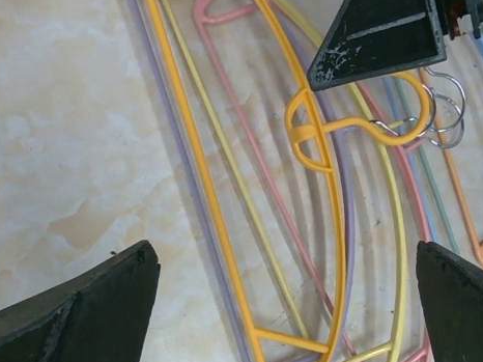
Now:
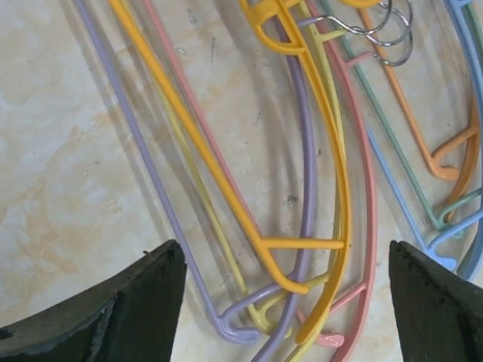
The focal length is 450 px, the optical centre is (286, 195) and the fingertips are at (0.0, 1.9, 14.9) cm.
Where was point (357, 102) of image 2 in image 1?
[416, 183]
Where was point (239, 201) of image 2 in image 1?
[300, 251]
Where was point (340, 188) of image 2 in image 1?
[394, 255]
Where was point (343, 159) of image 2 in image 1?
[401, 231]
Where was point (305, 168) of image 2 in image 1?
[362, 233]
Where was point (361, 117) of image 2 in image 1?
[419, 198]
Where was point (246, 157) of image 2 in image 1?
[313, 213]
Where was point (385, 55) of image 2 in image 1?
[445, 141]
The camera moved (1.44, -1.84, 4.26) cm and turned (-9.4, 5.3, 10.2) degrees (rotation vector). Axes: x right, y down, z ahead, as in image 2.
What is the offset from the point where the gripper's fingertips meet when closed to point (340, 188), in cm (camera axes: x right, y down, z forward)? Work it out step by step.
In image 1: (394, 255)
Lens distortion: small
Without the rotation = (394, 255) rotated by (9.4, -5.3, -10.2) degrees = (353, 165)
Shift in y = 165 - 188 = -23 px
Pixels from centre = 165 - 195 = -30 px
Depth = (focal length * move down - pixels from centre * move ahead) / shift = (450 * (-1.84) - (-30) * 4.26) / (-23) = (-828 - (-127.8)) / (-23) = -700.2 / (-23) = 30.4 cm
Right of the camera = (x - centre x) * depth / focal length = (340 - 286) * 30.4 / 450 = 3.6 cm
Down from the camera = (y - centre y) * depth / focal length = (188 - 195) * 30.4 / 450 = -0.5 cm
From the fingertips = (right, down, depth) - fingertips = (3.6, -0.5, 30.4) - (0.0, 1.9, 14.9) = (3.6, -2.4, 15.5) cm
Between the fingers? no
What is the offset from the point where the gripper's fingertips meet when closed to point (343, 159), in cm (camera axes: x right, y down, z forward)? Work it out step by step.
In image 1: (401, 231)
Lens distortion: small
Without the rotation = (401, 231) rotated by (9.4, -5.3, -10.2) degrees = (356, 140)
Shift in y = 140 - 159 = -19 px
Pixels from centre = 140 - 195 = -55 px
Depth = (focal length * move down - pixels from centre * move ahead) / shift = (450 * (-1.84) - (-55) * 4.26) / (-19) = (-828 - (-234.3)) / (-19) = -593.7 / (-19) = 31.2 cm
Right of the camera = (x - centre x) * depth / focal length = (343 - 286) * 31.2 / 450 = 4.0 cm
Down from the camera = (y - centre y) * depth / focal length = (159 - 195) * 31.2 / 450 = -2.5 cm
From the fingertips = (right, down, depth) - fingertips = (4.0, -2.5, 31.2) - (0.0, 1.9, 14.9) = (4.0, -4.4, 16.3) cm
Between the fingers? no
